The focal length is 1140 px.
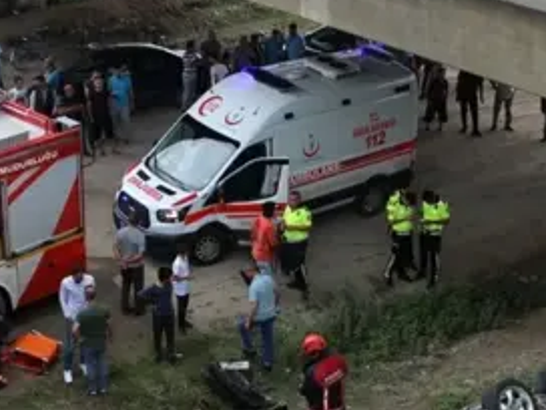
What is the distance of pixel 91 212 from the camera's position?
17.9 m

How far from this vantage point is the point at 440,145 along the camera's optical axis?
68.5 feet

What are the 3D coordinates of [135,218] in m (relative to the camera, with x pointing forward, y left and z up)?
(16.02, 1.93, -0.18)

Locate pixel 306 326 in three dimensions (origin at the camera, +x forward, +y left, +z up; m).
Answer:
(14.42, -0.42, -1.53)

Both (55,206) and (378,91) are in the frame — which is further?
(378,91)

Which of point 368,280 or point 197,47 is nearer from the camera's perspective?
point 368,280

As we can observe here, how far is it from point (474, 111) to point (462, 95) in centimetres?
37

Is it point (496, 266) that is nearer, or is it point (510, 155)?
point (496, 266)

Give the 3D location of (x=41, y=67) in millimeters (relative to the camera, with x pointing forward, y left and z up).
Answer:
(24985, 5077, 3008)

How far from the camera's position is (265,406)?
12.4 m

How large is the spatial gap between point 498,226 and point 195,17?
535 inches

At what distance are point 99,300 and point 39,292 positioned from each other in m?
0.91

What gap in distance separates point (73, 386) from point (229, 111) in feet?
16.5

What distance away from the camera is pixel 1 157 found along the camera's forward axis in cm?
1330

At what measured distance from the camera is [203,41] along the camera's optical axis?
24814 mm

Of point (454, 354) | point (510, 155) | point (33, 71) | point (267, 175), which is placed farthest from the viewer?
point (33, 71)

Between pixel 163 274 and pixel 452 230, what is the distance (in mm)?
6146

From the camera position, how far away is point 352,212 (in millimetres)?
17966

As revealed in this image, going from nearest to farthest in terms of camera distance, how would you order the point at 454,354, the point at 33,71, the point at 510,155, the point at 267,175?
the point at 454,354
the point at 267,175
the point at 510,155
the point at 33,71

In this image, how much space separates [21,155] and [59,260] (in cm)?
161

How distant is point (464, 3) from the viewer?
13.0 m

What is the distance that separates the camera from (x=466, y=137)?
2126 cm

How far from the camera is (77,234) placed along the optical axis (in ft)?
47.7
